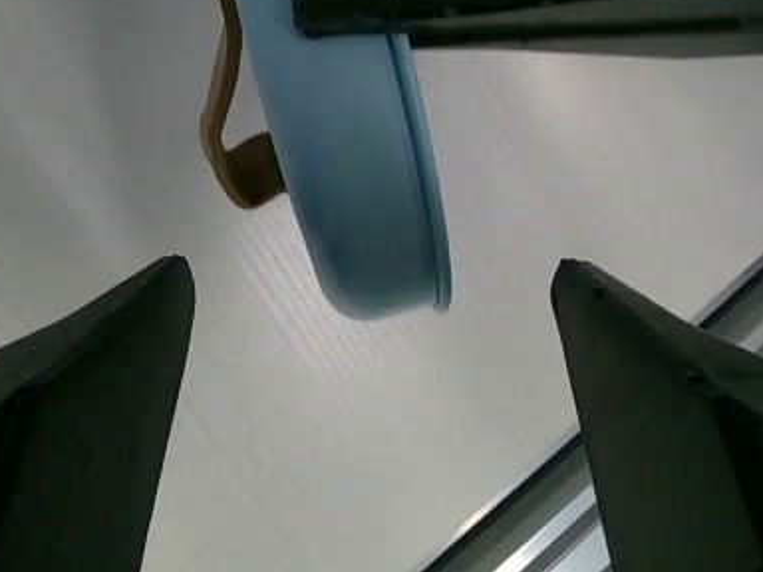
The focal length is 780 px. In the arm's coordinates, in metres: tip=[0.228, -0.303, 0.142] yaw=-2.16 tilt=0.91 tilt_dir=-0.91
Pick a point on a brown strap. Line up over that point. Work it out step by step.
Brown strap: at (247, 171)
Going straight down, the gripper lands at: (378, 284)
Gap right in the picture ≈ -0.024 m
Gap up in the picture ≈ 0.021 m
Picture right, in the arm's axes = (cos(yaw), sin(yaw)) = (cos(-2.16), sin(-2.16)) = (-0.556, -0.831)
Picture up, in the arm's axes = (-sin(yaw), cos(yaw)) = (0.831, -0.556)
Move = gap right × picture right + gap up × picture up = -0.024 × (-0.556, -0.831) + 0.021 × (0.831, -0.556) = (0.031, 0.008) m
New position = tip + move = (0.228, -0.303) + (0.031, 0.008) = (0.259, -0.295) m
Distance to move = √(0.031² + 0.008²) = 0.032 m
Lined up before the move (within 0.02 m)? 0.032 ≥ 0.02, so no
